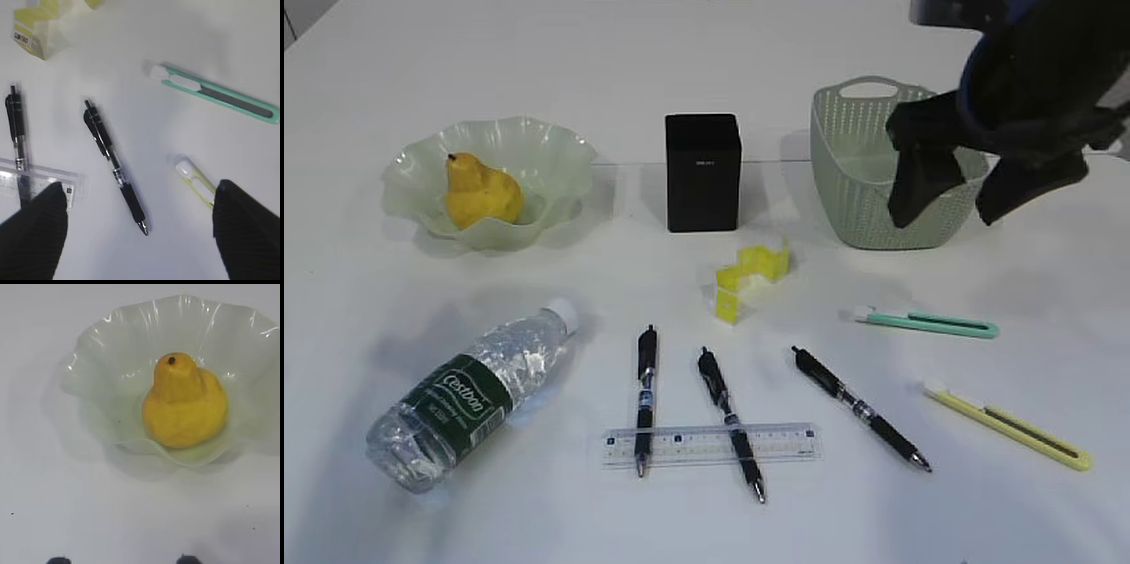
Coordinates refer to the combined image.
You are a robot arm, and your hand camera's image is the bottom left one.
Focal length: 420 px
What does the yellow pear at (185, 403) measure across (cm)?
The yellow pear at (185, 403): about 6.9 cm.
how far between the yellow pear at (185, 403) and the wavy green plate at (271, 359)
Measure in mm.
They're about 121 mm apart.
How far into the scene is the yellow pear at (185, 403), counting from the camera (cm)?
Approximately 34.6 cm.
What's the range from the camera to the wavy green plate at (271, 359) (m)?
The camera is 0.407 m from the wavy green plate at (271, 359).
